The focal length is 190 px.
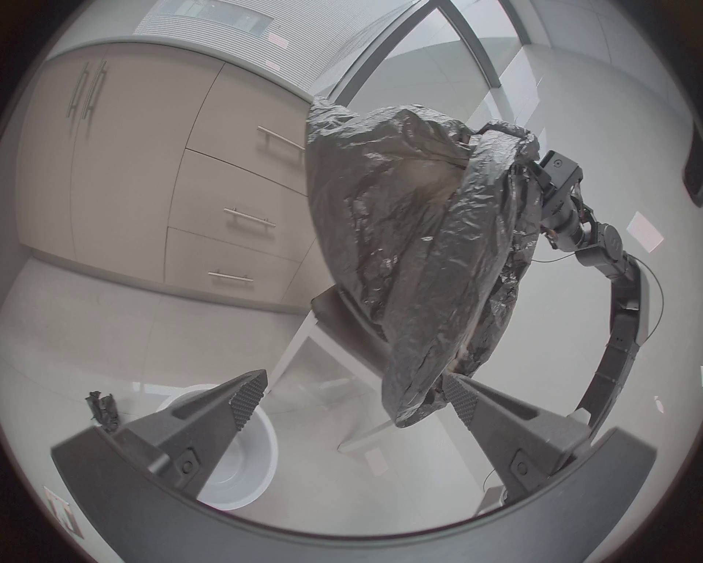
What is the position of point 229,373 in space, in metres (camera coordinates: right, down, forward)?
(-0.411, 0.305, 0.530)

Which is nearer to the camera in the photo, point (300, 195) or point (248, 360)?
point (300, 195)

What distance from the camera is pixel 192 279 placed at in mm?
528

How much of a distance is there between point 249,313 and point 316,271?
366 mm

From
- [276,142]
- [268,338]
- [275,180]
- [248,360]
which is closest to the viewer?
[276,142]

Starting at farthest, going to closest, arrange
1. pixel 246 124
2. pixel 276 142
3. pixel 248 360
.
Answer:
1. pixel 248 360
2. pixel 276 142
3. pixel 246 124

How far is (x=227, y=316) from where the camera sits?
688mm

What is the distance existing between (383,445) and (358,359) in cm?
57.8

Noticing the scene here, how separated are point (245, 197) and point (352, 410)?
0.853 meters

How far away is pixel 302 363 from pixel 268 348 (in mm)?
156

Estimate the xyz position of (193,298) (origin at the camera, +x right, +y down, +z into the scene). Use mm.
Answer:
(-646, 67, 632)

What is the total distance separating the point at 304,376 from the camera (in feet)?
2.314

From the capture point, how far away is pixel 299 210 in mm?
543

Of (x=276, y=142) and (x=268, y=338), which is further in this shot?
(x=268, y=338)

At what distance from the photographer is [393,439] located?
662mm

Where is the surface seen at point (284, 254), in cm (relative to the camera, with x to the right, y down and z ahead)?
(-23.0, -9.6, 62.5)

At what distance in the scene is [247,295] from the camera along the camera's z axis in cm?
67.5

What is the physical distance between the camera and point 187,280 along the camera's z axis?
0.520 metres

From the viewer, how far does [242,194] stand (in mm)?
440

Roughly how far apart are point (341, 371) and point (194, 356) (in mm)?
607

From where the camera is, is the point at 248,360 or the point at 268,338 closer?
the point at 248,360

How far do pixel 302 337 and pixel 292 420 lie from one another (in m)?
0.368

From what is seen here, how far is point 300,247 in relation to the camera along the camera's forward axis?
2.083ft
